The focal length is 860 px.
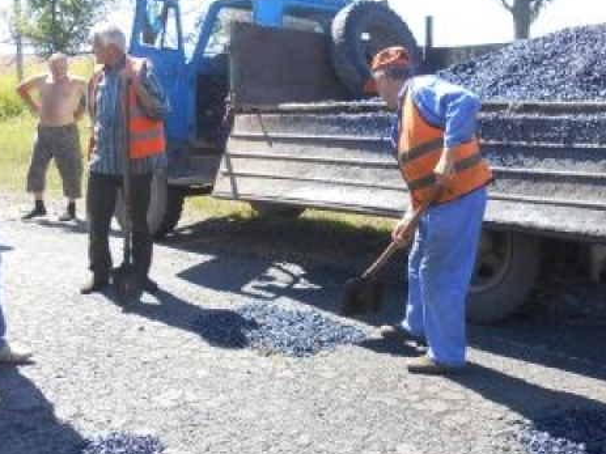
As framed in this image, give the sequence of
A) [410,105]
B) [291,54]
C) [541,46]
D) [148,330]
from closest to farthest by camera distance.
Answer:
[410,105] < [148,330] < [541,46] < [291,54]

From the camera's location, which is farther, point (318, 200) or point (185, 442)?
point (318, 200)

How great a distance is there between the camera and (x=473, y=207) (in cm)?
439

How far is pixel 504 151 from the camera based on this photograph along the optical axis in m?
5.02

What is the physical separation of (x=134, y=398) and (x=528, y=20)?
13660 mm

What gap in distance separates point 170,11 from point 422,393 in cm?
516

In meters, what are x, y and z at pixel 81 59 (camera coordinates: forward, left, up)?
(31.29, 8.07, 6.12)

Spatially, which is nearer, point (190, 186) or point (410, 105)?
point (410, 105)

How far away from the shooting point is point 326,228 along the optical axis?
28.2ft

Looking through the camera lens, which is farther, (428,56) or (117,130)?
(428,56)

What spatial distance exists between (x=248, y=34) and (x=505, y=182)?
3.05m

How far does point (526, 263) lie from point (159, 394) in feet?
7.56

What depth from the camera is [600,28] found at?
21.2 ft

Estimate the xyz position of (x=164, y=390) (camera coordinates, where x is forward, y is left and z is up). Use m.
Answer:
(4.27, 0.68, -0.80)

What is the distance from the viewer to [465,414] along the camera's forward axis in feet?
13.1

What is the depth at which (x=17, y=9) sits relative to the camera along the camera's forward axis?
106ft

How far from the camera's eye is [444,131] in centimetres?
435

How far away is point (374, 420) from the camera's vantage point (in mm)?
3907

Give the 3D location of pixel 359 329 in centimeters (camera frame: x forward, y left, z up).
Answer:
(533, -35, -63)

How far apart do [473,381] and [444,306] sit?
0.40 metres

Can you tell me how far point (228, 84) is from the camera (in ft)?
27.0

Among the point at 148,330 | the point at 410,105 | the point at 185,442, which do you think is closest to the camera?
the point at 185,442

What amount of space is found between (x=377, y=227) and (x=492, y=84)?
267 cm
